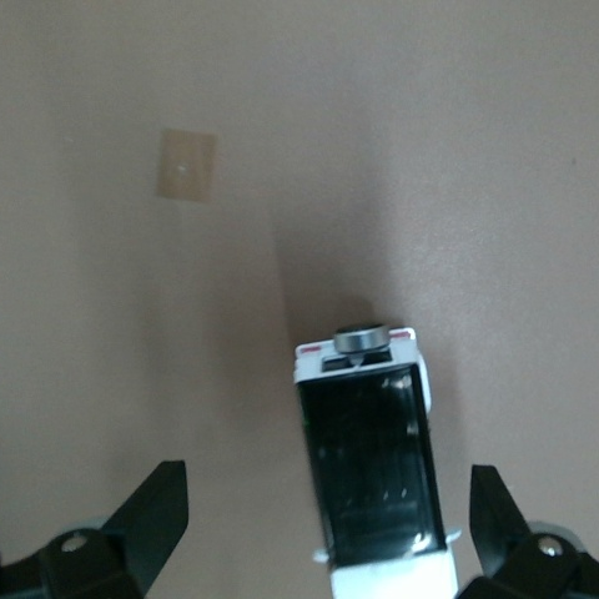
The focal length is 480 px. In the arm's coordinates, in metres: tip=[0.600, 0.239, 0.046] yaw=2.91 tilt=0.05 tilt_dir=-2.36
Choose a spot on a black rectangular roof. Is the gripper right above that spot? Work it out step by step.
Black rectangular roof: pixel (368, 468)
Spot straight below the gripper: (333, 474)
Gap right in the image: about 0.012 m
Gap up in the image: about 0.002 m
Image right, in the arm's axes = (cos(yaw), sin(yaw)) = (cos(2.91), sin(2.91)) = (-0.973, 0.230)
Image up, in the arm's axes = (-sin(yaw), cos(yaw)) = (-0.230, -0.973)
Move = gap right * image right + gap up * image up = 0.012 * (-0.973, 0.230) + 0.002 * (-0.230, -0.973) = (-0.012, 0.001) m
New position = tip + move = (0.600, 0.239) + (-0.012, 0.001) = (0.588, 0.240) m
Length of the move = sqrt((-0.012)^2 + 0.001^2) = 0.012 m
Lined up (within 0.02 m)? 0.012 < 0.02, so yes
